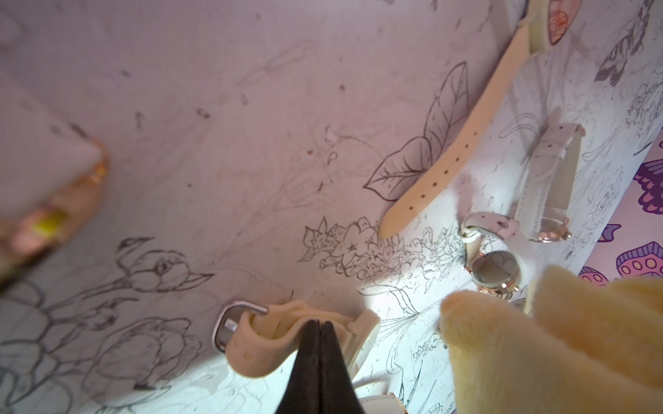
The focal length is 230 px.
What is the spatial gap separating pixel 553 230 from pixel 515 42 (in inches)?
5.07

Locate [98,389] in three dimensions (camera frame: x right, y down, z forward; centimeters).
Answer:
(-6.5, 5.2, 6.8)

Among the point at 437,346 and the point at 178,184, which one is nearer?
the point at 178,184

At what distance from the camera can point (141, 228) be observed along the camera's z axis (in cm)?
6.0

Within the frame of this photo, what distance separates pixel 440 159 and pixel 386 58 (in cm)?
4.6

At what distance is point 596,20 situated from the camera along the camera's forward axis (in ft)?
0.469

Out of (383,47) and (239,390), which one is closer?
(383,47)

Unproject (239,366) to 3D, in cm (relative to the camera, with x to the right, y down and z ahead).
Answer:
(-2.7, 5.0, 7.6)

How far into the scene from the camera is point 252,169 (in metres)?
0.069

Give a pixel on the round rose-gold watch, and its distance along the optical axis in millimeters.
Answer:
(495,274), 146 millimeters

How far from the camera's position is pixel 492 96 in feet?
0.346

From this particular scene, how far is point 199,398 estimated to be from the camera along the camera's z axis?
89mm

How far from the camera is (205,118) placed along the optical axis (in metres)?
0.059

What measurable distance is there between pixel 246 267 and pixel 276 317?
0.078ft

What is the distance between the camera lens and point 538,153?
15.5cm

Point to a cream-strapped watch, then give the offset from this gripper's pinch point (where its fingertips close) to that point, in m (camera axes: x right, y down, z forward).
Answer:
(247,344), offset (-0.024, -0.007, -0.019)

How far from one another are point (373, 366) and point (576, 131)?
193 mm

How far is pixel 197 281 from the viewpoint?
0.237ft

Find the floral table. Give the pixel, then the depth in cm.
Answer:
(215, 107), 5.9 cm

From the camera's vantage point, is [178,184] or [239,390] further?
[239,390]
